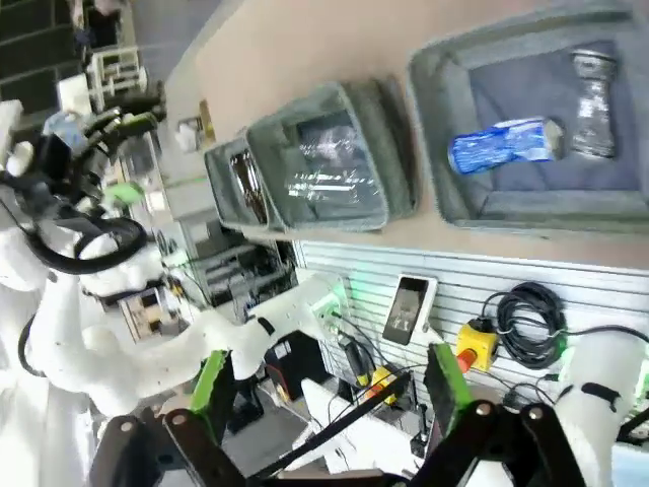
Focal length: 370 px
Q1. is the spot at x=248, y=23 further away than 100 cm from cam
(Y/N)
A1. N.

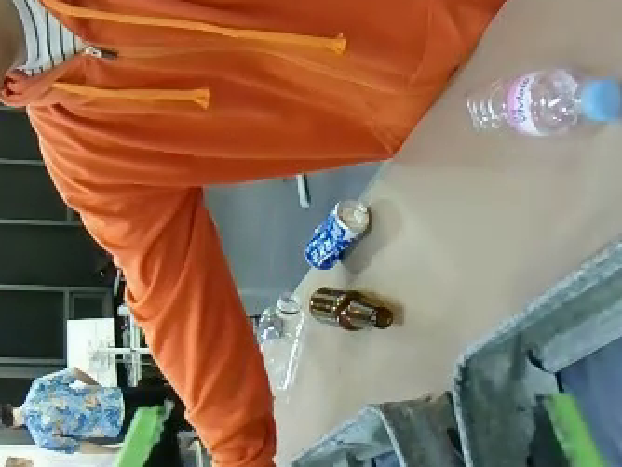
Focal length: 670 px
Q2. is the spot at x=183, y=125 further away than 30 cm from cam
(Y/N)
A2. Y.

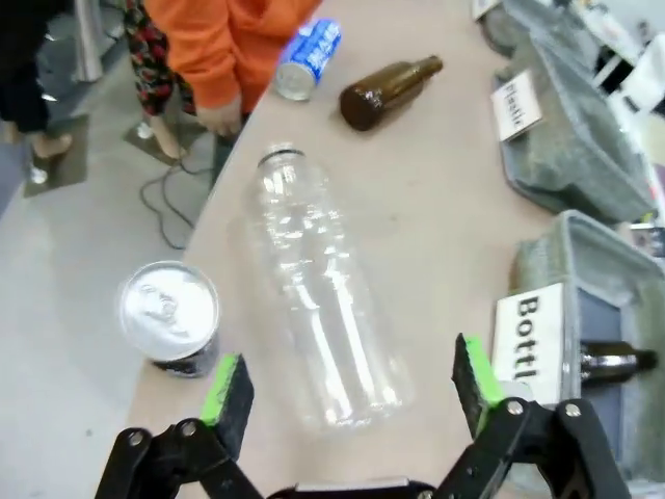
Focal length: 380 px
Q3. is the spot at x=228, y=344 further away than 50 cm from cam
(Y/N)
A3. N.

